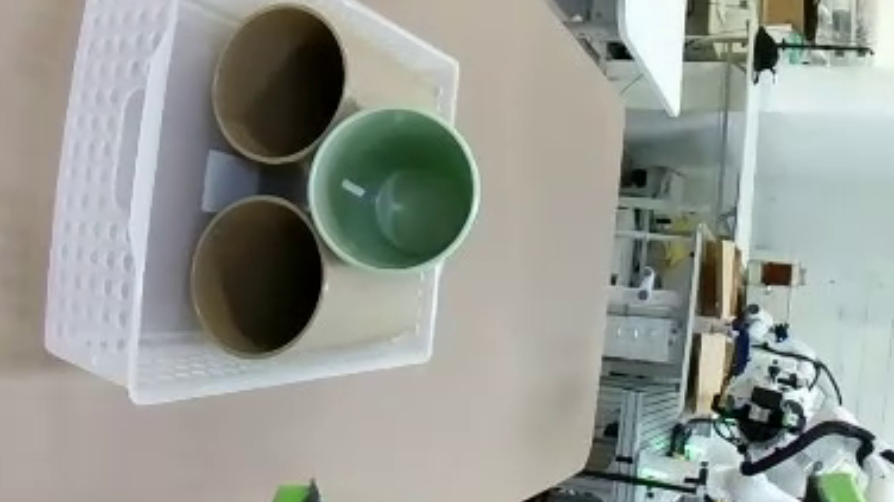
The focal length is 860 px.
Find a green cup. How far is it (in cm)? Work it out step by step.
Pixel: (391, 174)
Opposite edges: (310, 189), (476, 189)
Size in pixels = 476 - 310 = 166 px
True size ≈ 8.6 cm
Distance from the camera = focal length × true size / size in pixels = 860 × 8.6 / 166 = 44.6 cm
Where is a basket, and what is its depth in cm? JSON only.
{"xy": [148, 162], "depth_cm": 33.0}
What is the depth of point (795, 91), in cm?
428.4
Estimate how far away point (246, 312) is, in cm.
47.7
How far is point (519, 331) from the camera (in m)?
0.962
